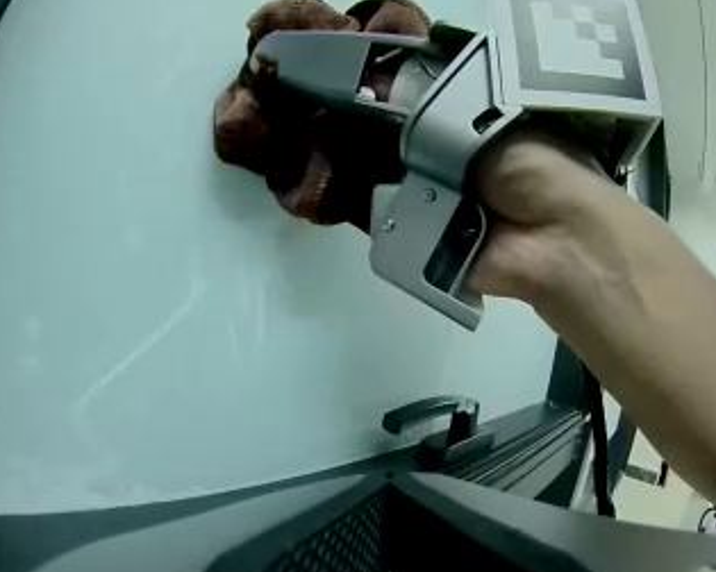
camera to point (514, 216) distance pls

133 mm

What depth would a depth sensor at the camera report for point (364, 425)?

283 mm

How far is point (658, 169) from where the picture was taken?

1709 mm

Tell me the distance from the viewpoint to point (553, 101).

106 mm

